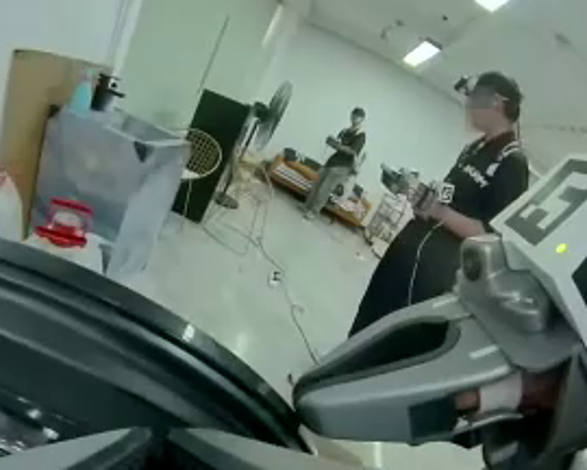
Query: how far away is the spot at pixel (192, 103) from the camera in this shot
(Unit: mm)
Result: Approximately 3086 mm.
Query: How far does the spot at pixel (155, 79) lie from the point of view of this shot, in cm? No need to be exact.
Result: Close to 215 cm.
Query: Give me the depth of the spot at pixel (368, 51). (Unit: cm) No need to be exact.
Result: It's roughly 526 cm from the lens.
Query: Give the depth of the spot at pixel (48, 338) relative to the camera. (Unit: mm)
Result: It's about 89 mm away.
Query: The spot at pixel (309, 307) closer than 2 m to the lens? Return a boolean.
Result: False
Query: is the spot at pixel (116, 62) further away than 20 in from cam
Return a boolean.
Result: True
